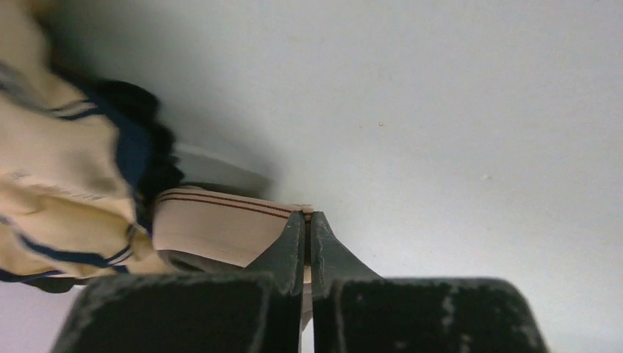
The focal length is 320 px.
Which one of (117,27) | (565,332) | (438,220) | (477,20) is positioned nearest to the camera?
(477,20)

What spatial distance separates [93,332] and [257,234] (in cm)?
12.3

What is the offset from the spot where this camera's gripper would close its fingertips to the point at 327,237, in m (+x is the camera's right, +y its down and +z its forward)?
(0.006, 0.001, -0.043)

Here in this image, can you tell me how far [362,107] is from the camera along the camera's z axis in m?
0.133

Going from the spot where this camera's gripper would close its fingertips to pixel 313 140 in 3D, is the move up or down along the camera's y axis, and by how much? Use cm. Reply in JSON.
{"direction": "up", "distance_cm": 3.7}

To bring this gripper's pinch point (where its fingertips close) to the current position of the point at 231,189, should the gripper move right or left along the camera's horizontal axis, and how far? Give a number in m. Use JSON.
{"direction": "left", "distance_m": 0.049}

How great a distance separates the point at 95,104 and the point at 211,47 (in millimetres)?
50

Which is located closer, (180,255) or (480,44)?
(480,44)

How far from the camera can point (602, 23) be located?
9.4 cm

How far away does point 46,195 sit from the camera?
0.156 m

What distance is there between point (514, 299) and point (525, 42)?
10.1cm

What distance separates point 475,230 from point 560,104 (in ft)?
0.255

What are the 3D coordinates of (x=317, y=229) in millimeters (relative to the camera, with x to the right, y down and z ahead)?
(1, 19, 114)

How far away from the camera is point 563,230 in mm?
152

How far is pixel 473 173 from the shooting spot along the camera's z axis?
0.468 ft

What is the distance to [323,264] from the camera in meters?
0.084

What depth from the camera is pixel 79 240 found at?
17.7cm

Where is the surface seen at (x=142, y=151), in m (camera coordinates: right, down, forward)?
(-0.072, -0.011, 0.132)

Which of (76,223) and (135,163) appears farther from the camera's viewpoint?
(76,223)

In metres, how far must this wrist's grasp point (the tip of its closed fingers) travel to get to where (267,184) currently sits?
0.045

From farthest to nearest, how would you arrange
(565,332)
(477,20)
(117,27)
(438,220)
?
(565,332)
(438,220)
(117,27)
(477,20)

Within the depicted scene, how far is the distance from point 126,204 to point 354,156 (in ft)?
0.465

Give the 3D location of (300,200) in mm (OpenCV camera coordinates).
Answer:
(-8, 14, 186)

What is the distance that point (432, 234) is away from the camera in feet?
0.583

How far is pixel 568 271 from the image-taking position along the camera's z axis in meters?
0.172

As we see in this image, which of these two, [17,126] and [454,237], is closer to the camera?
[17,126]

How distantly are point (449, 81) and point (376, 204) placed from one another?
7.6 centimetres
